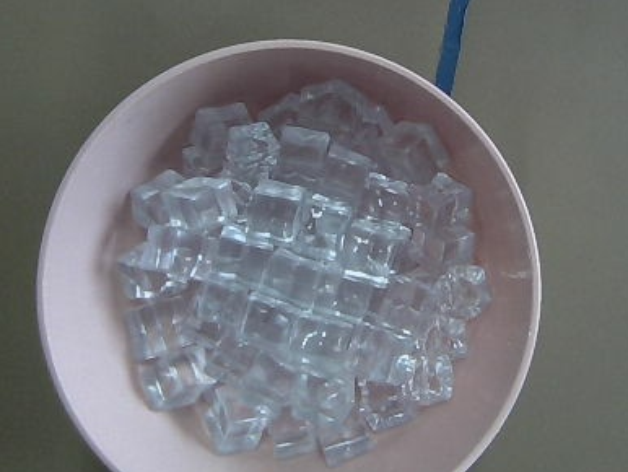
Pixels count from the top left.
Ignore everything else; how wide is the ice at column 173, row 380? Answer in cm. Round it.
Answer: 3 cm.
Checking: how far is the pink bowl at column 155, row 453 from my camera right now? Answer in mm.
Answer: 325 mm.
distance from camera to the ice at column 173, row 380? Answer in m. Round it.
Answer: 0.35 m.
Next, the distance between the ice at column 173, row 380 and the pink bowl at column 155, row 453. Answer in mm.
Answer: 33 mm.
